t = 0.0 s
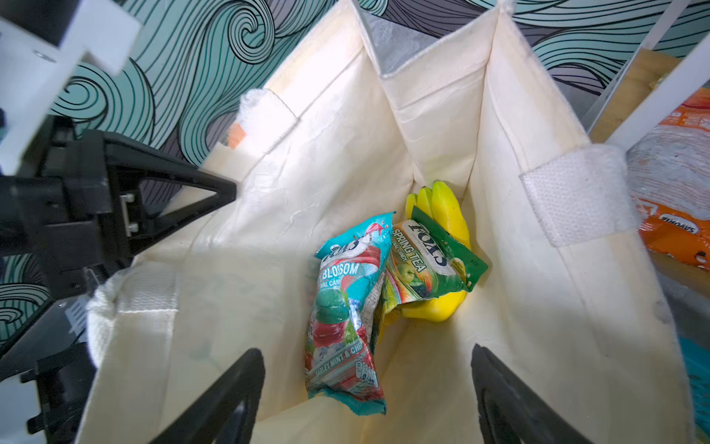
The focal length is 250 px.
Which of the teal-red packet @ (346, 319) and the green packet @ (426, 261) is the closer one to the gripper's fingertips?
teal-red packet
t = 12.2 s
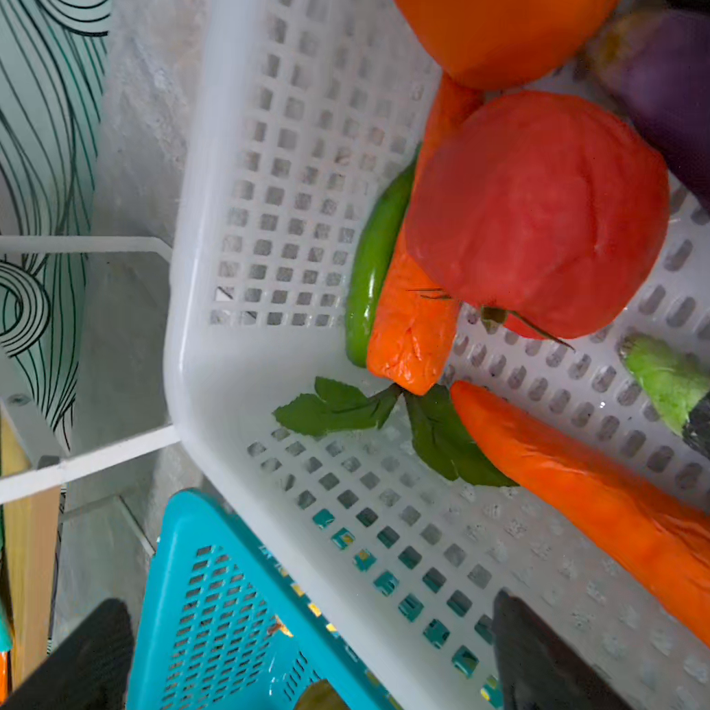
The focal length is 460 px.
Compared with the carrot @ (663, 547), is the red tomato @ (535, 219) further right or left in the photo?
left
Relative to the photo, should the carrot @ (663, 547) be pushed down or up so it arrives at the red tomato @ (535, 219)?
up
